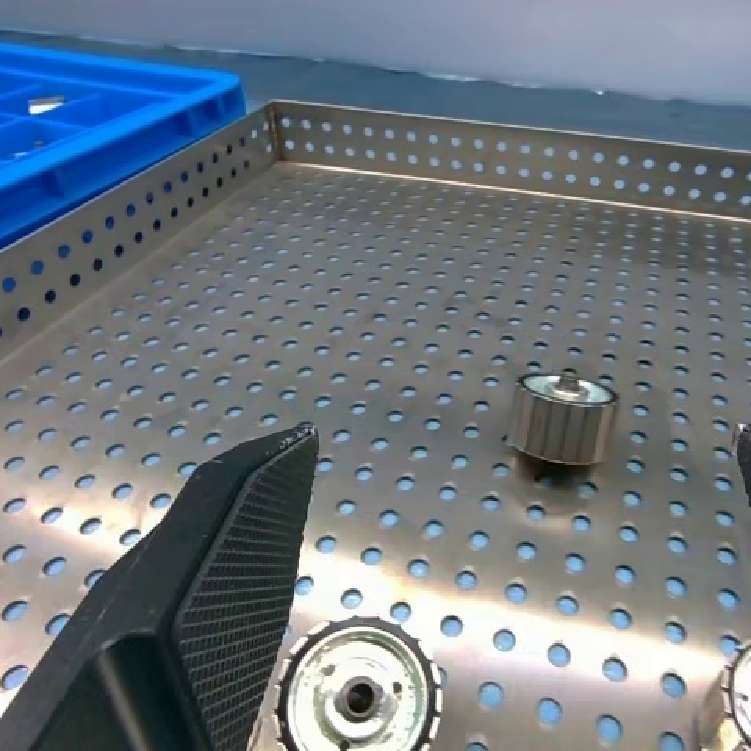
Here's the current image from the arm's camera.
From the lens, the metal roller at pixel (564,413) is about 0.208 m away.
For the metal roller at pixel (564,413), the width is 0.034 m.
